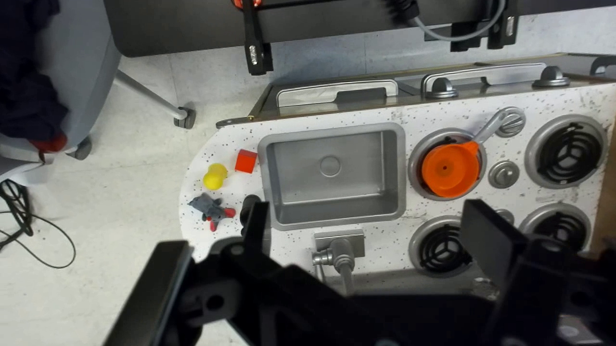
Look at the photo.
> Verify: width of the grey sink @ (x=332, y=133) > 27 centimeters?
no
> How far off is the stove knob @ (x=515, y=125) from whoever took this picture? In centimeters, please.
In camera coordinates, the stove knob @ (x=515, y=125) has a depth of 58.6 centimeters.
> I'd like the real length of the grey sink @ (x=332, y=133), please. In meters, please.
The longest visible dimension of the grey sink @ (x=332, y=133) is 0.253 meters.
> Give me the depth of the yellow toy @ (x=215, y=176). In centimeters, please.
From where the picture was taken, the yellow toy @ (x=215, y=176) is about 61.0 centimeters away.
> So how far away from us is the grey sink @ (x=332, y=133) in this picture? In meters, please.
In this image, the depth of the grey sink @ (x=332, y=133) is roughly 0.605 meters.
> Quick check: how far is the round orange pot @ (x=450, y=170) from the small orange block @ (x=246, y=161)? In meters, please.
In the real scene, the round orange pot @ (x=450, y=170) and the small orange block @ (x=246, y=161) are separated by 0.340 meters, point to point.
